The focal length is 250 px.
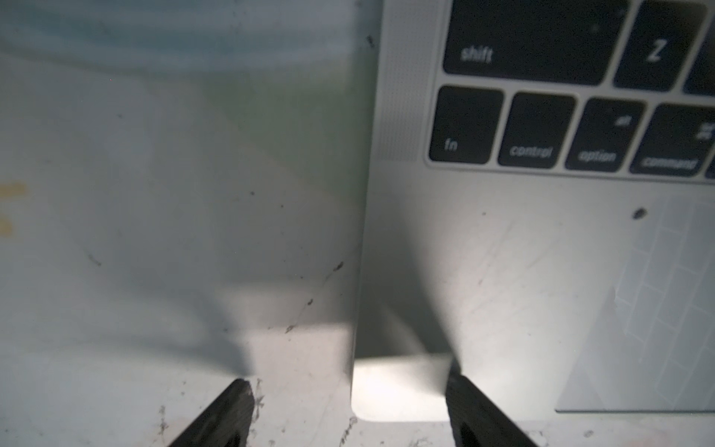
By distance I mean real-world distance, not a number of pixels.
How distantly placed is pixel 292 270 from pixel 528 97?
80 mm

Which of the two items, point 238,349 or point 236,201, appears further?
point 238,349

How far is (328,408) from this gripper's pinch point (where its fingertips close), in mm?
26

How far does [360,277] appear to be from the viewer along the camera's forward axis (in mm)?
81

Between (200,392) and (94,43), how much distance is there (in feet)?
0.37

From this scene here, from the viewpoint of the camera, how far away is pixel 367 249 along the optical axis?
7.7cm

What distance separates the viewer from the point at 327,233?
0.08m

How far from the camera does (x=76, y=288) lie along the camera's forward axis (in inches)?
3.29

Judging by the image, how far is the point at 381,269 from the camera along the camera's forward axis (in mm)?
79

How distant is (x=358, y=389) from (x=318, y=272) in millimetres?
47

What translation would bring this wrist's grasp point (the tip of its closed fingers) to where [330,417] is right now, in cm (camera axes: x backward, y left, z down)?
(-1.7, 0.9, 2.4)

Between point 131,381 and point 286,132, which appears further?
point 131,381

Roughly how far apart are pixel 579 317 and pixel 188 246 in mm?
134

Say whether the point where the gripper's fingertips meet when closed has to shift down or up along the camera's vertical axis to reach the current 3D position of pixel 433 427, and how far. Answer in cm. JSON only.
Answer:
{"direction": "down", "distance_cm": 3.2}

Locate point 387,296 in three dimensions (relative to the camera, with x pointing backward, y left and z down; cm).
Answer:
(-8.3, -1.3, 1.8)

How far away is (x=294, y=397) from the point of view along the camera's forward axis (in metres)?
0.11

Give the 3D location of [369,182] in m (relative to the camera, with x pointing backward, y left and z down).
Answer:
(-0.069, -0.005, -0.015)

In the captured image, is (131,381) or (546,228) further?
(131,381)

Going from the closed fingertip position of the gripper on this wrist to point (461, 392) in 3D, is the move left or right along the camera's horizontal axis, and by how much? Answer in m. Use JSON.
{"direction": "right", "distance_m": 0.036}

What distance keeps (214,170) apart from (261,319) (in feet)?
0.16

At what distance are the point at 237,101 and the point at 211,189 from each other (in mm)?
24

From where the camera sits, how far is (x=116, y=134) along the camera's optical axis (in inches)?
2.66

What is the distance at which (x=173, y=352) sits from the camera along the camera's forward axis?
3.75 inches

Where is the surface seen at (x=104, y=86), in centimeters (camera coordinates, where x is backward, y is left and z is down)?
(-6.4, 6.2, -3.6)

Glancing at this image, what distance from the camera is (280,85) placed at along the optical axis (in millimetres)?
65
